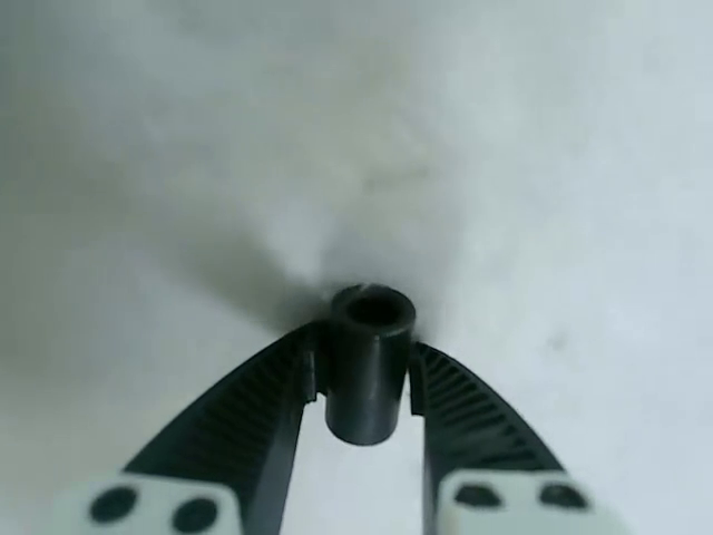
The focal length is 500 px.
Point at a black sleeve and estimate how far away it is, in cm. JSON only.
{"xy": [370, 368], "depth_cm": 12.4}
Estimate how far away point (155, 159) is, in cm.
12.0
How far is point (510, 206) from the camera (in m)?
0.12
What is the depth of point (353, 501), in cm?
18.5
